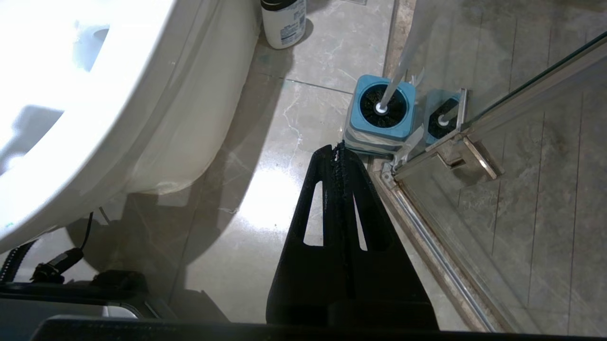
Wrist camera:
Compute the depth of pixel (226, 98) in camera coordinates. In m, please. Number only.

0.610

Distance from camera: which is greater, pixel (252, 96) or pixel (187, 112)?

pixel (252, 96)

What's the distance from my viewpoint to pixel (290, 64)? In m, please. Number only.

0.681

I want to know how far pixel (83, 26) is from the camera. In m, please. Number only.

0.457

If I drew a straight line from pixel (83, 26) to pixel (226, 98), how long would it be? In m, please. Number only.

0.243

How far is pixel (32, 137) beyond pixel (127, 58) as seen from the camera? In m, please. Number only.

0.127

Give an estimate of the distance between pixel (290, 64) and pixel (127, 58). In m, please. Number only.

0.457

